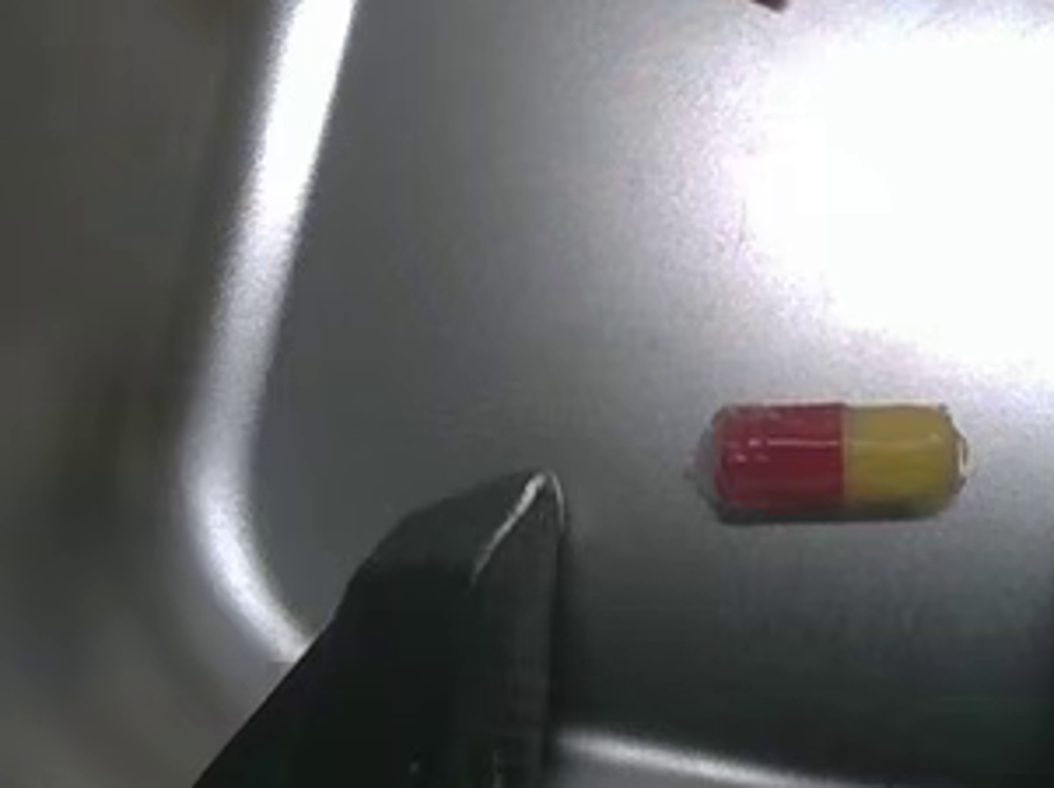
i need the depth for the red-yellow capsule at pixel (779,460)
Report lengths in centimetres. 10.0
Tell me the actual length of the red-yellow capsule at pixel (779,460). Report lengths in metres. 0.018
